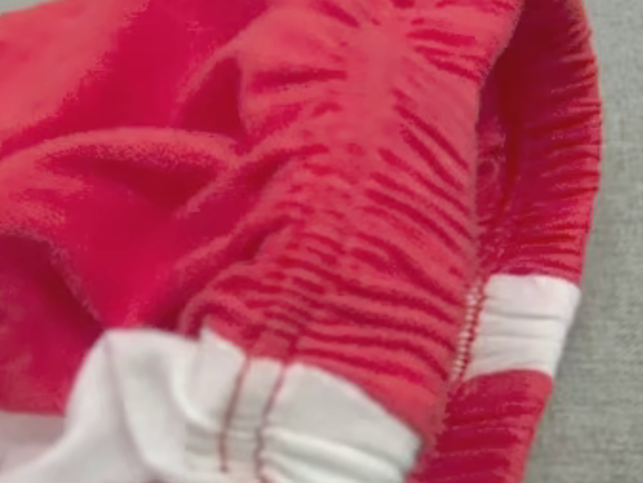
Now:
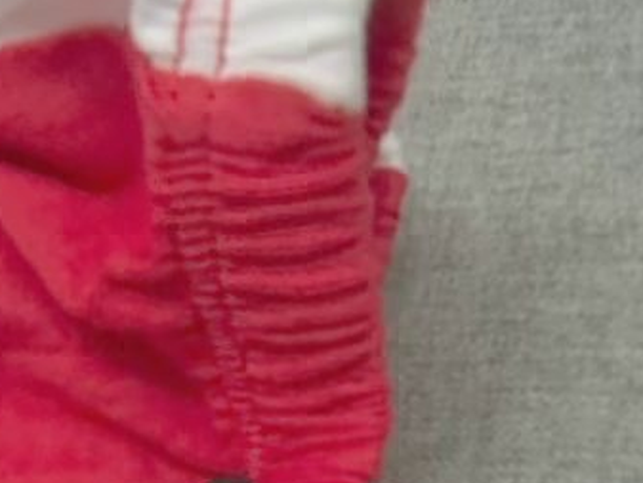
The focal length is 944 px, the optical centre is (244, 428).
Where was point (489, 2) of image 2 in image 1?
hidden
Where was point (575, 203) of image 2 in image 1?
hidden
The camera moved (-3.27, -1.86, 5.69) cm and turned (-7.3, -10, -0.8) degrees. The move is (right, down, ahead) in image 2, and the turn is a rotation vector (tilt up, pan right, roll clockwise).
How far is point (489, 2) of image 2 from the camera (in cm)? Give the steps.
Same point in image 1: hidden, so can't triangulate
Estimated depth ~ 14.3 cm
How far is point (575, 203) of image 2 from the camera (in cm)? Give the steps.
Same point in image 1: hidden, so can't triangulate
Estimated depth ~ 11.4 cm
